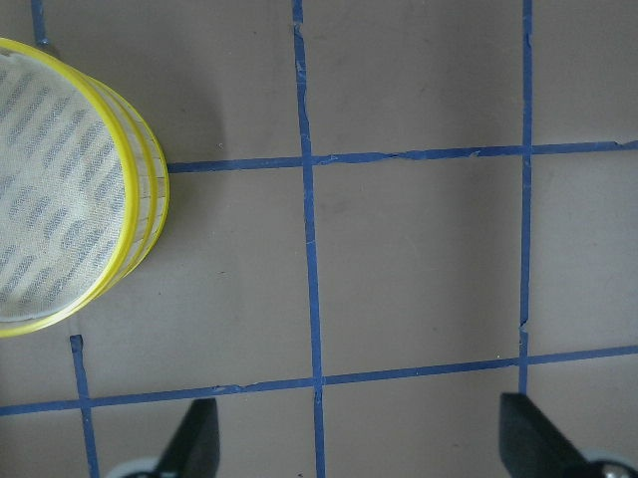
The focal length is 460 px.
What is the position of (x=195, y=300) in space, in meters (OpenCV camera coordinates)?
(-0.130, 0.064, 0.483)

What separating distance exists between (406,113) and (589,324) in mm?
324

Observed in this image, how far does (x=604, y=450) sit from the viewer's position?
56.1cm

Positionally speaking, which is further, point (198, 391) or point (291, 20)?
point (198, 391)

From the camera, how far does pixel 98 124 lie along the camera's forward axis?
1.205 ft

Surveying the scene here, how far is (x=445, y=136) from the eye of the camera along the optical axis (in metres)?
0.48

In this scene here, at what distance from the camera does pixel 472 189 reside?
49.5 cm

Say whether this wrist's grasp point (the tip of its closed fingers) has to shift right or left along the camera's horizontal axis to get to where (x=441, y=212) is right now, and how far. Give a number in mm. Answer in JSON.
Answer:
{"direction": "right", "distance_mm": 116}

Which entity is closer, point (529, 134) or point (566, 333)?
point (529, 134)

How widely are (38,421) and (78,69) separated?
0.36 meters

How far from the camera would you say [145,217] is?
0.38 m

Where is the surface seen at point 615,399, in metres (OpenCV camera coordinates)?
(0.353, 0.193, 0.552)

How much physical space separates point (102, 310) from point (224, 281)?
0.417ft

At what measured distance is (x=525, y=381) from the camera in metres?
0.54

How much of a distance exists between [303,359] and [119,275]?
0.715ft

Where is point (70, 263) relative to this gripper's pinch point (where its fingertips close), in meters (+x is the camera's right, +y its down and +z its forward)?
(-0.217, -0.038, 0.218)

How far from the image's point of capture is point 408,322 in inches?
20.11

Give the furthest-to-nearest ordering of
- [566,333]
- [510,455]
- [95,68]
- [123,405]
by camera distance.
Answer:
[566,333] → [123,405] → [95,68] → [510,455]

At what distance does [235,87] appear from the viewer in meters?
0.46

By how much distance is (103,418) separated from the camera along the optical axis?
490 millimetres

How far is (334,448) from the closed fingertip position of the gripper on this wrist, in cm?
40.4

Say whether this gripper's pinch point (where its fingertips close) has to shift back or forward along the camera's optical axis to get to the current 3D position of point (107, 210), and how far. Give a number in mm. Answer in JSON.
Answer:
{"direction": "forward", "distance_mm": 216}

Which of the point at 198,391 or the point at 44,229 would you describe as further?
the point at 198,391

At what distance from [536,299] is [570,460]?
45.2 cm

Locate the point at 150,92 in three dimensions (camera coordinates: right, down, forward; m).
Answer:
(-0.166, -0.143, 0.450)

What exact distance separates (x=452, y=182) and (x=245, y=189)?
0.710 feet

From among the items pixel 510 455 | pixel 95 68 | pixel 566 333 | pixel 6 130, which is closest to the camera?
pixel 510 455
